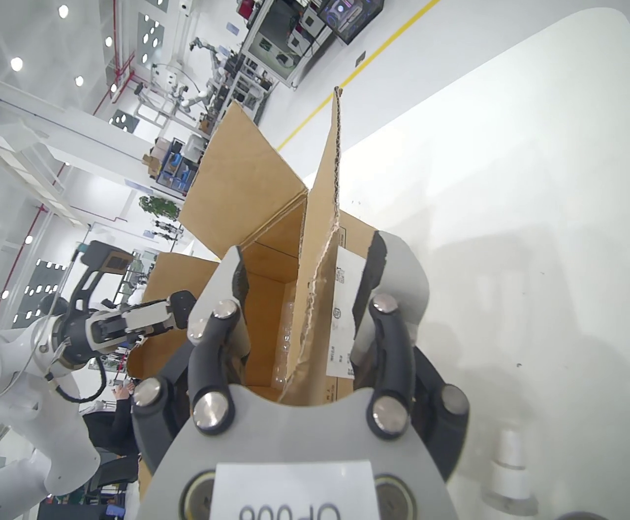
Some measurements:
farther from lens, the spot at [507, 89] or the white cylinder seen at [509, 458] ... The spot at [507, 89]
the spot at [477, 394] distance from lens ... 20 centimetres
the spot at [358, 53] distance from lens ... 208 centimetres
